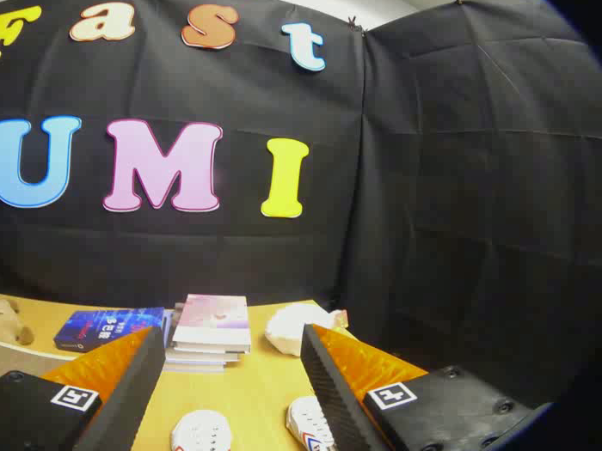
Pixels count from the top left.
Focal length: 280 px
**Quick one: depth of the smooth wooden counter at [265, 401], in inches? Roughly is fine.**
17 in

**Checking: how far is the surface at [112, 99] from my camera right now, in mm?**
618 mm

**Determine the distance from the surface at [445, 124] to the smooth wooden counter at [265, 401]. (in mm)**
1081 mm

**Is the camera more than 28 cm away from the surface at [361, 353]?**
no

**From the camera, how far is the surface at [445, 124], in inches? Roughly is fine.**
34 in

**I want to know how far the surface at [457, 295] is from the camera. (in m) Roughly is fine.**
0.85 m

